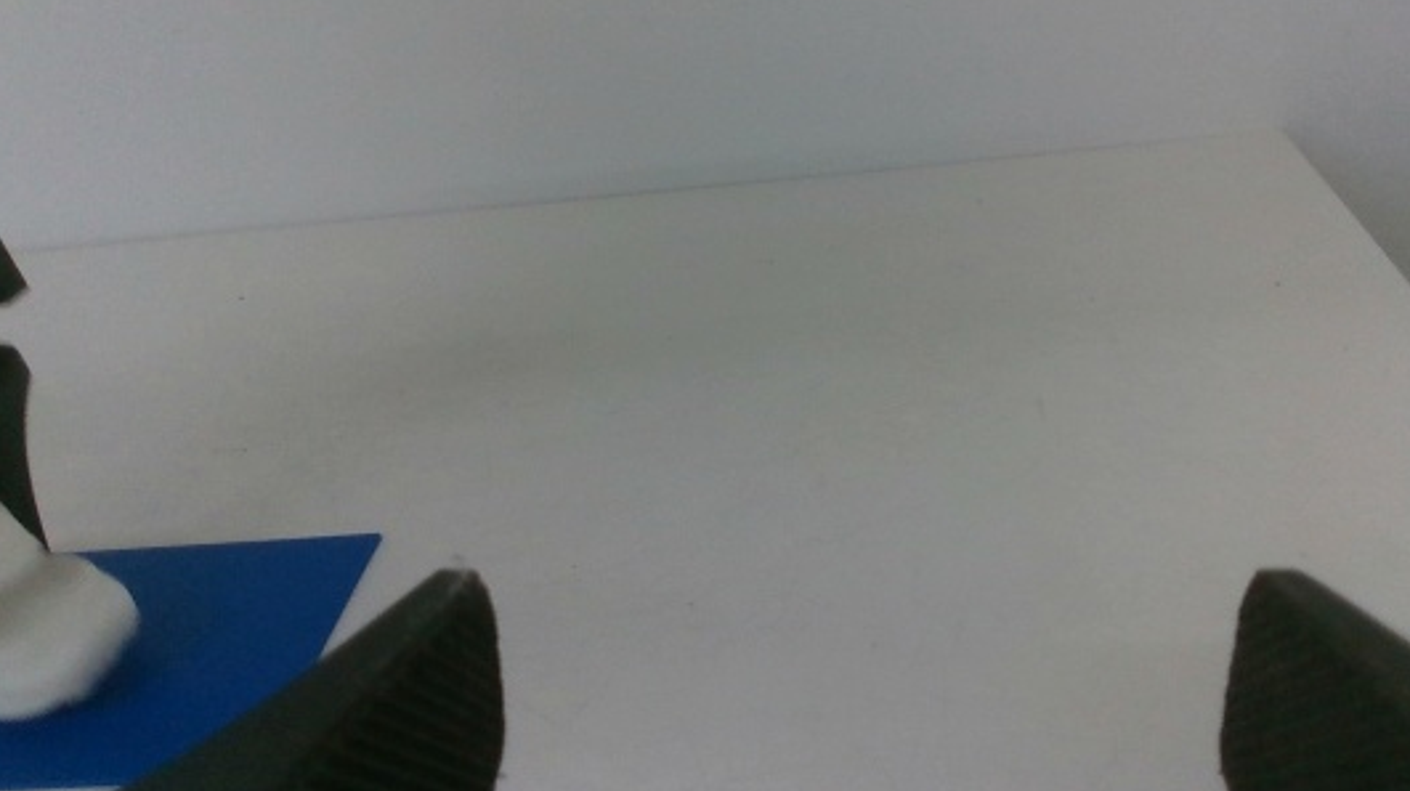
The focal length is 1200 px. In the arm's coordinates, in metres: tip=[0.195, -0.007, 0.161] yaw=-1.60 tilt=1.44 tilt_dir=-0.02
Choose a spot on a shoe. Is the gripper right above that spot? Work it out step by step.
Shoe: at (25, 622)
Spot straight below the gripper: below the image
Offset right in the image ≈ -0.237 m
Offset up in the image ≈ 0.169 m
Image right, in the arm's axes = (cos(yaw), sin(yaw)) = (cos(-1.60), sin(-1.60)) = (-0.029, -1.000)
Image up, in the arm's axes = (-sin(yaw), cos(yaw)) = (1.000, -0.029)
Move = offset right * image right + offset up * image up = -0.237 * (-0.029, -1.000) + 0.169 * (1.000, -0.029) = (0.176, 0.232) m
Goal = tip + move = (0.195, -0.007) + (0.176, 0.232) = (0.371, 0.225) m
Distance to move = sqrt(0.176^2 + 0.232^2) = 0.291 m
Lined up (within 0.02 m)? 0.291 >= 0.02, so no
